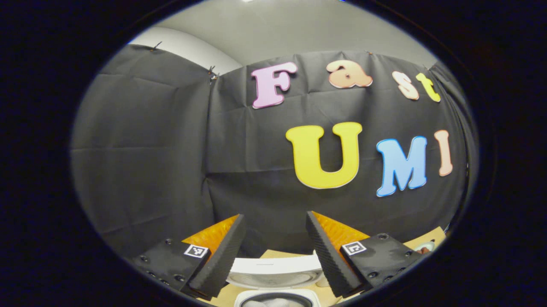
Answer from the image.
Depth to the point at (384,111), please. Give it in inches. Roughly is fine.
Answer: 20 inches
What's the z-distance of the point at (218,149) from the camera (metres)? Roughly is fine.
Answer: 0.77 metres
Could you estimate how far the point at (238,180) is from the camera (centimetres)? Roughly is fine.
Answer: 72 centimetres
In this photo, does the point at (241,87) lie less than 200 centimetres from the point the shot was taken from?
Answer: Yes
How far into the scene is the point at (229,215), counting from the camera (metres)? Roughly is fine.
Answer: 0.74 metres
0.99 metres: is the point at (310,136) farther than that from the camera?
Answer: No
